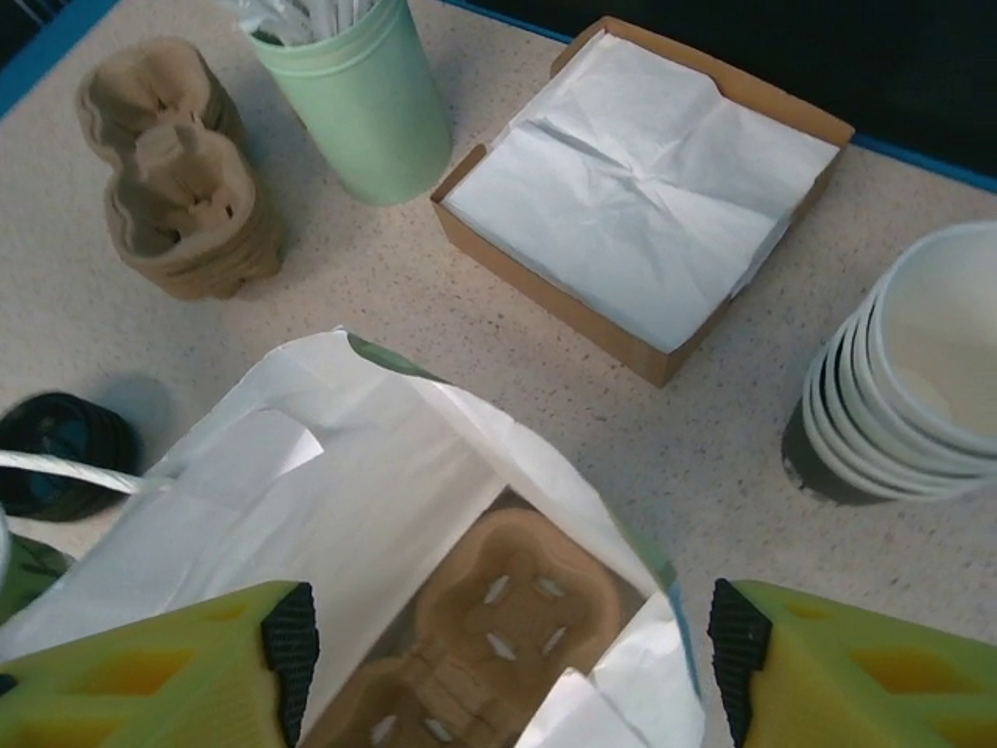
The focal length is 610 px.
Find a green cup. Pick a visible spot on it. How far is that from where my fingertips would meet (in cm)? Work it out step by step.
Where the fingertips would meet: pixel (509, 606), depth ~ 9.3 cm
Green cup: pixel (351, 94), depth ~ 40.5 cm
Forward = object depth - fingertip depth = 40.5 - 9.3 = 31.2 cm
Right of the fingertips ~ -10.1 cm
Down from the fingertips ~ -22.6 cm
Distance = sqrt(forward**2 + right**2 + down**2) = sqrt(31.2**2 + (-10.1)**2 + (-22.6)**2) = 39.8 cm
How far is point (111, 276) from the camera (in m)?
0.538
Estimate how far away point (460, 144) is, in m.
0.523
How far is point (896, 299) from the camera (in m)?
0.226
